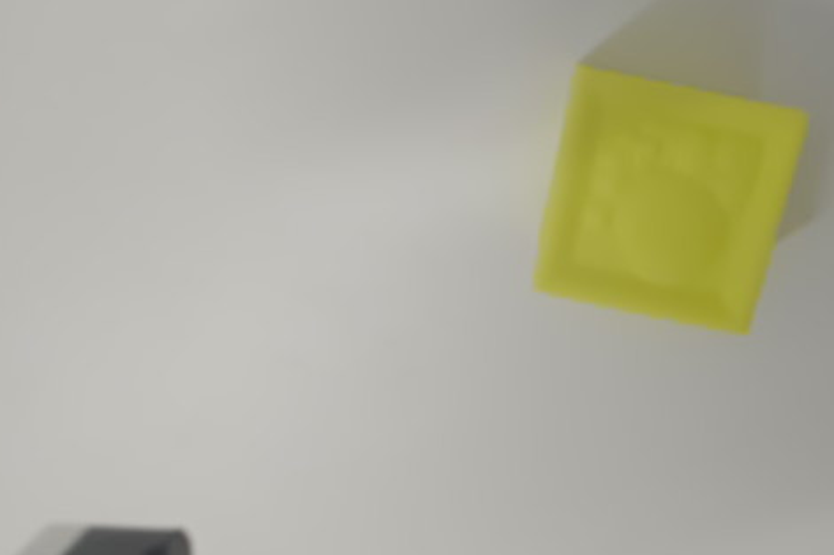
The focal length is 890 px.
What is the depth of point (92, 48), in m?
0.25
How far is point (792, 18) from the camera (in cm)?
24.7
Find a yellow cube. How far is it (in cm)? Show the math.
Location: (672, 180)
Edge pixels: (647, 312), (693, 88)
Size in the image = sqrt((693 - 647)^2 + (312 - 88)^2) = 229 px
Actual size ≈ 5.3 cm
Distance = focal length * actual size / size in the image = 890 * 5.3 / 229 = 20.6 cm
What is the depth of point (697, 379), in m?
0.28
